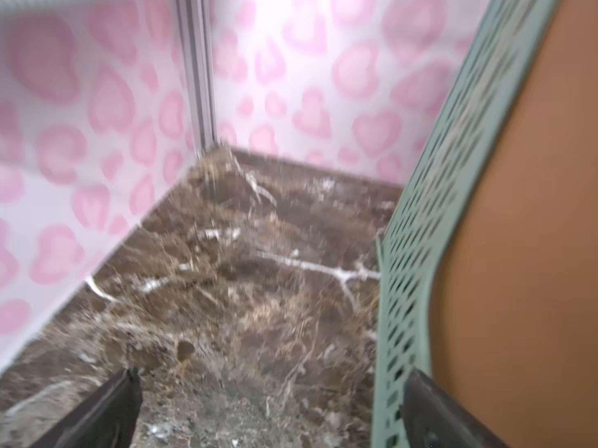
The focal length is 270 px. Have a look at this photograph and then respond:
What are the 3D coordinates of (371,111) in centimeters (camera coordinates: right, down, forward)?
(10.8, -16.2, 43.7)

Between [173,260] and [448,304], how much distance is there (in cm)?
26.2

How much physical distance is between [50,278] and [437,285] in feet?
1.232

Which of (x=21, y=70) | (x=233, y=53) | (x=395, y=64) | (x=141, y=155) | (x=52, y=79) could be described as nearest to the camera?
(x=21, y=70)

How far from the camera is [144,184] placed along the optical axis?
0.391 meters

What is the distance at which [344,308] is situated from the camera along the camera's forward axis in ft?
0.936

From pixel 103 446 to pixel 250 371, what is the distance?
17.2 centimetres

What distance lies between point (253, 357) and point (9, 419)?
0.184 m

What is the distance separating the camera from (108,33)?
0.917 ft

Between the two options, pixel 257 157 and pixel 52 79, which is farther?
pixel 257 157

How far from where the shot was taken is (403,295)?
0.231m

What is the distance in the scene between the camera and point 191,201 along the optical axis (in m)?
0.373

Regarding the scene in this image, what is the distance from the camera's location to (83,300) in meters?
0.247

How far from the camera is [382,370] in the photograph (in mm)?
231

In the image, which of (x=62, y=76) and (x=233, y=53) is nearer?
(x=62, y=76)

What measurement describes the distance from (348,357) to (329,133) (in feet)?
1.107

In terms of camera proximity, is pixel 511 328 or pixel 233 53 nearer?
pixel 511 328

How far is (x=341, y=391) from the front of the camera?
22.9 centimetres

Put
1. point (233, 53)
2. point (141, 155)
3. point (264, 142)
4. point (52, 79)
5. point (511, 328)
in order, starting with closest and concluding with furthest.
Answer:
point (511, 328) < point (52, 79) < point (141, 155) < point (233, 53) < point (264, 142)

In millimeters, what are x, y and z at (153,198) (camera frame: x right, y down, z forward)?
(-236, -39, 417)

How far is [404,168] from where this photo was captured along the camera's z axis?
470 millimetres

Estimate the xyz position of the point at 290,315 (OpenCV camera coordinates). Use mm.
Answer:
(-10, 85, 271)

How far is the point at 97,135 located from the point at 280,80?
27.6 centimetres
